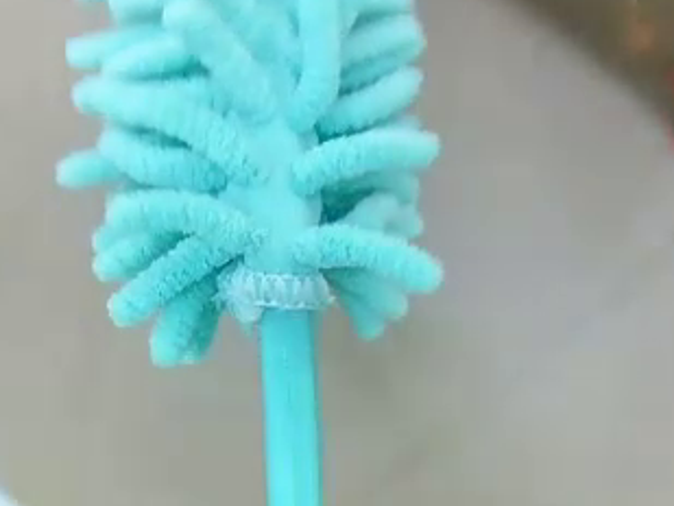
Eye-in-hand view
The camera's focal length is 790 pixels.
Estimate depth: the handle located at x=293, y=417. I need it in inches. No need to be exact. About 5 in.
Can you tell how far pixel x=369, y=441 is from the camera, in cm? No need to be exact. About 42 cm.
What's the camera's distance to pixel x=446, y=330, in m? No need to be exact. About 0.42 m.
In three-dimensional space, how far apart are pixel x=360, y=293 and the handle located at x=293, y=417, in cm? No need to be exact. About 2 cm.
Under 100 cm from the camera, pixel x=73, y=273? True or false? True.
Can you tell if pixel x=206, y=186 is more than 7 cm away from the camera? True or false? True.
